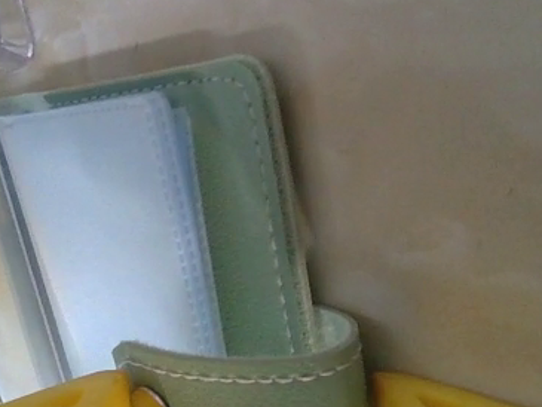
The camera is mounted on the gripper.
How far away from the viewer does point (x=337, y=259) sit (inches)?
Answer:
3.5 in.
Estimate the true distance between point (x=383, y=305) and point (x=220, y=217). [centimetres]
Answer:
It comes to 2.7 cm.
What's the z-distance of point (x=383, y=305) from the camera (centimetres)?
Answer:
Estimated at 8.7 cm.
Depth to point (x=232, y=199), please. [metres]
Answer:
About 0.087 m from the camera.
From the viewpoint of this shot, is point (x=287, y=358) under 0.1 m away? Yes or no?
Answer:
Yes.
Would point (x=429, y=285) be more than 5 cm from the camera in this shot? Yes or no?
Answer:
Yes.
